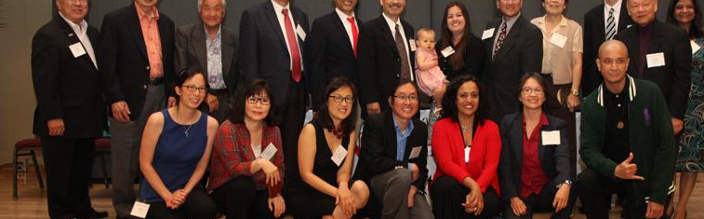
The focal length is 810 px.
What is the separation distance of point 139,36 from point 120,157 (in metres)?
0.67

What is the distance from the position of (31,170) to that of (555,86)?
161 inches

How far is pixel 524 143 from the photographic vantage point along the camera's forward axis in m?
3.79

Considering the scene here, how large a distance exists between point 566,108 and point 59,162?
2.71 metres

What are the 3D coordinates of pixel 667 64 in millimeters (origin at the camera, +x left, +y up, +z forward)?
(-1554, 220, 3922)

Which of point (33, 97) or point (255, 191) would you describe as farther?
point (33, 97)

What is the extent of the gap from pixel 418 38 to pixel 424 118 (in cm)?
54

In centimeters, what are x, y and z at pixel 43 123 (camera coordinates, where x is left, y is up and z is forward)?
(162, -7, 438)

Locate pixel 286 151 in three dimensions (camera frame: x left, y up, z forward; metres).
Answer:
(0.32, -0.20, 4.02)

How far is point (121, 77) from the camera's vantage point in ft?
14.5

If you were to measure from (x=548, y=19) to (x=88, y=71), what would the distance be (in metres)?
2.49

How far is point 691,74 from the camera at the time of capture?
4.04 meters

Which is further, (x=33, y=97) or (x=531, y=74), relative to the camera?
(x=33, y=97)

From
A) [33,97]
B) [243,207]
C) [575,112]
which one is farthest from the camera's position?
[33,97]

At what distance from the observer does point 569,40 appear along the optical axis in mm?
4374

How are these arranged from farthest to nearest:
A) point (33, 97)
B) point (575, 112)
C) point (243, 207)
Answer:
1. point (33, 97)
2. point (575, 112)
3. point (243, 207)

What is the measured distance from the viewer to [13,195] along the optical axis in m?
5.28

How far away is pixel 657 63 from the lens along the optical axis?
392 centimetres

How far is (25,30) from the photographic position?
21.6 feet

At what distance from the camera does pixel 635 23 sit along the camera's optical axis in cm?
414

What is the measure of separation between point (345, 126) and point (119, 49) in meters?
1.43

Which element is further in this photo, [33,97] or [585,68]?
[33,97]

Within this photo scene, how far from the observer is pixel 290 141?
420 centimetres
